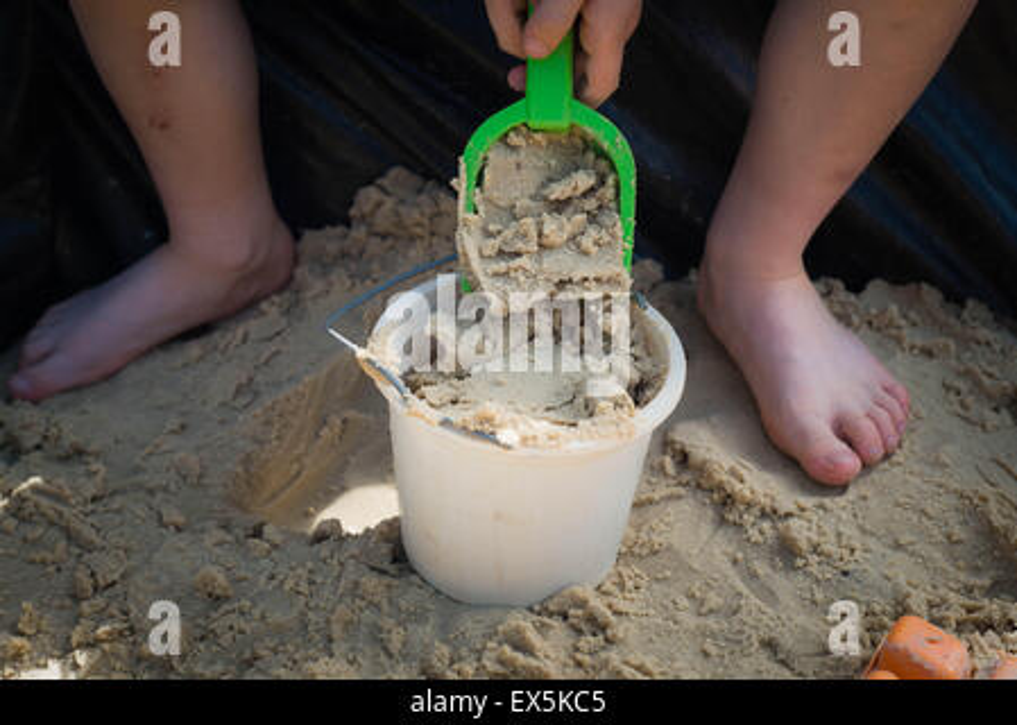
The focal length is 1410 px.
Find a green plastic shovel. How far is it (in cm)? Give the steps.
Position in the image: (560, 118)
Edges: (517, 103), (635, 193)
Size in the image = √((635 − 517)² + (193 − 103)²) = 148 px
Actual size ≈ 7.7 cm
Distance = focal length × actual size / size in the image = 1410 × 7.7 / 148 = 73.4 cm
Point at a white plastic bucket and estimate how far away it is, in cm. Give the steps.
Position in the image: (519, 499)
Edges: (404, 542), (680, 397)
Size in the image = √((680 − 404)² + (542 − 397)²) = 312 px
Actual size ≈ 15.7 cm
Distance = focal length × actual size / size in the image = 1410 × 15.7 / 312 = 71.0 cm
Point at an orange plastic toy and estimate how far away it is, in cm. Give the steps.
Position in the image: (920, 653)
Edges: (877, 651), (970, 660)
Size in the image = √((970 − 877)² + (660 − 651)²) = 93 px
Actual size ≈ 4.5 cm
Distance = focal length × actual size / size in the image = 1410 × 4.5 / 93 = 68.2 cm
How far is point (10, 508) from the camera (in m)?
0.768
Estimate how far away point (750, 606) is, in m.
0.736
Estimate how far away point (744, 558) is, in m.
0.763
